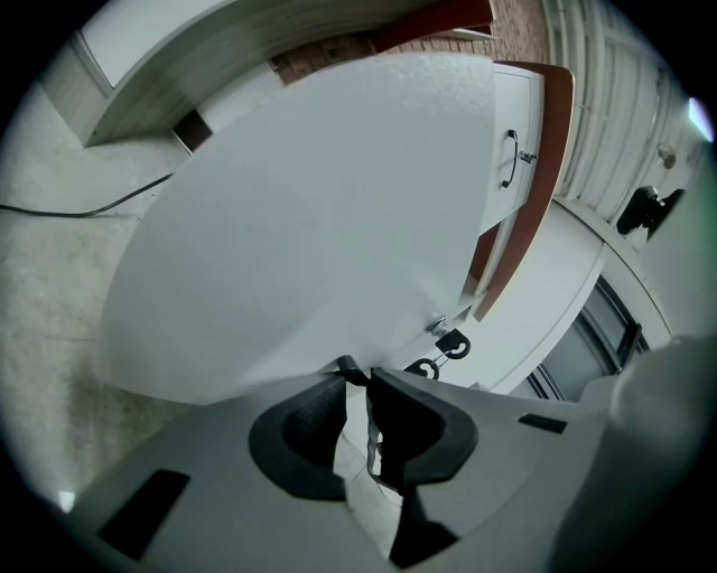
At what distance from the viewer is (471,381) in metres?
0.863

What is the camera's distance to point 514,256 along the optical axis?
46.8 cm

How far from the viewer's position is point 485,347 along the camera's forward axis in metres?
0.921

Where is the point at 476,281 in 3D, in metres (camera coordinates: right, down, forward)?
(0.607, -0.028, 0.759)

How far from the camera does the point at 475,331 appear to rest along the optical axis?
0.988 meters

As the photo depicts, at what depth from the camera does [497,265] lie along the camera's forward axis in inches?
22.60

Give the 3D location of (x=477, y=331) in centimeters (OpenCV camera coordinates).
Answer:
(81.2, 30.4, 98.4)

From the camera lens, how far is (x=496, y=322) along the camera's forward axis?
962 millimetres

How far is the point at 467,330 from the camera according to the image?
1010 millimetres

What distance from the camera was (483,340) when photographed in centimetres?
94.6

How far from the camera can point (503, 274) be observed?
1.860 feet
